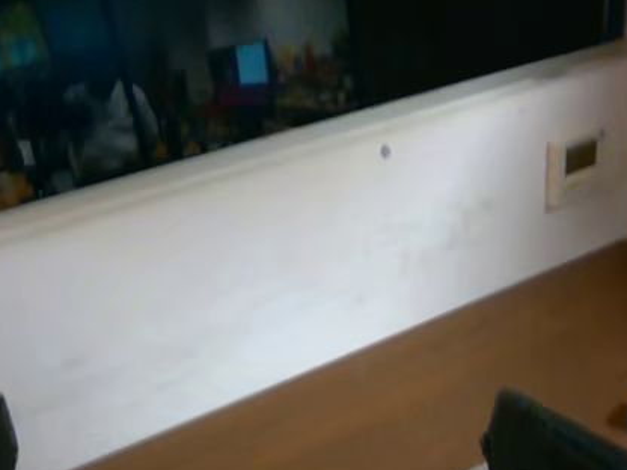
What's the camera's distance to the surface at <522, 341>? Measure in cm. Answer: Roughly 86.4 cm.
Depth to the surface at <419, 134>, please. Measure in cm. Answer: Roughly 80.5 cm.
From this vantage point, how far off is the surface at <359, 463>? Measure in cm. Answer: Roughly 66.0 cm.
